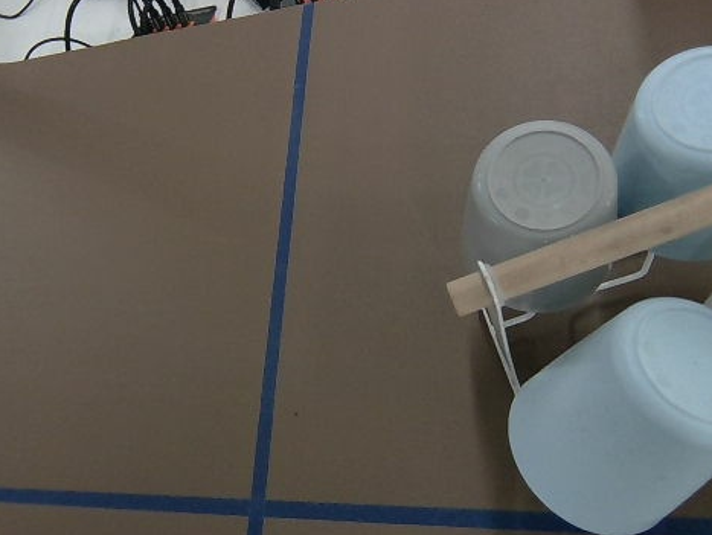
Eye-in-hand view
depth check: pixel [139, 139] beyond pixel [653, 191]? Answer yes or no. yes
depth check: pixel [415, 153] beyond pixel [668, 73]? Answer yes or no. yes
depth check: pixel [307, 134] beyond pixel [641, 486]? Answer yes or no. yes
